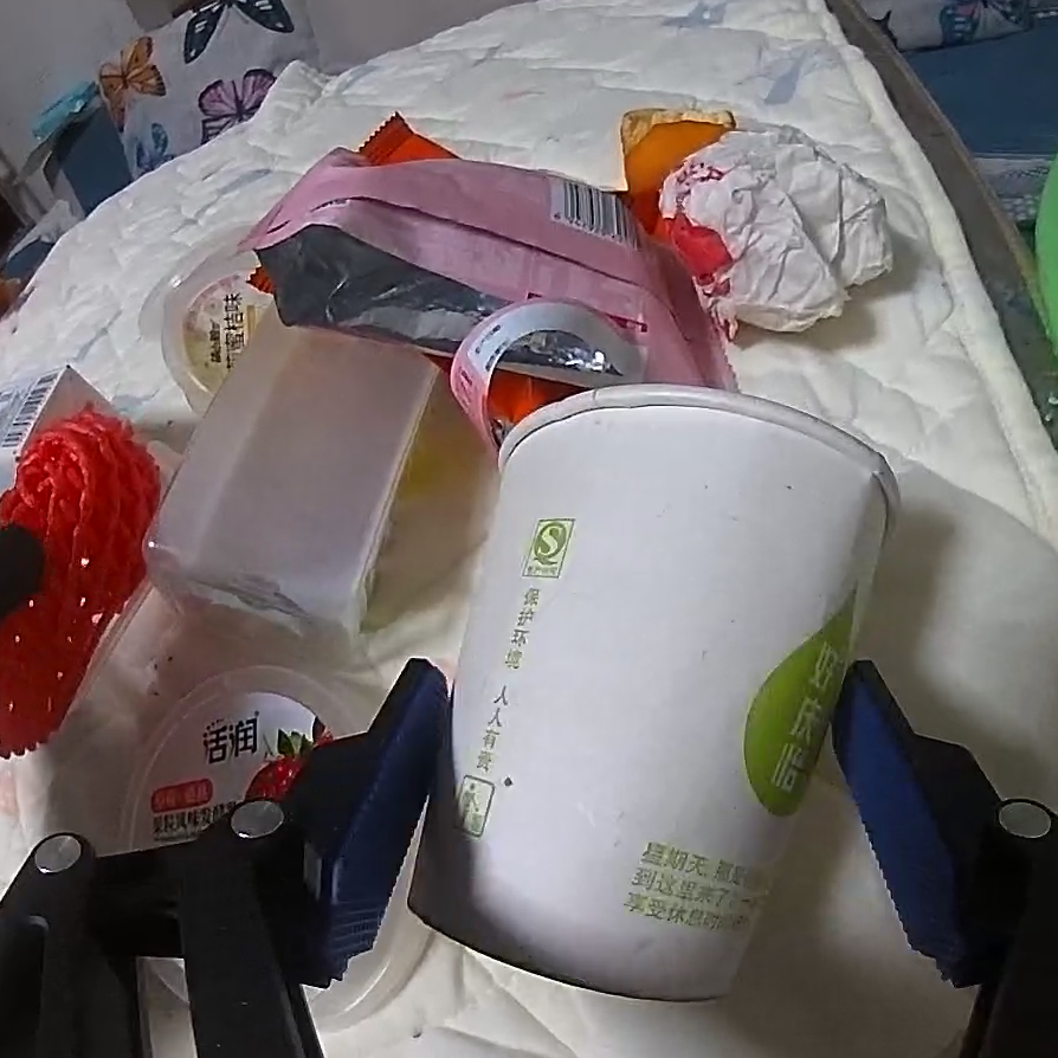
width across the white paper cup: 55 mm
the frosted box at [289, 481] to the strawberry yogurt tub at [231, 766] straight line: 68 mm
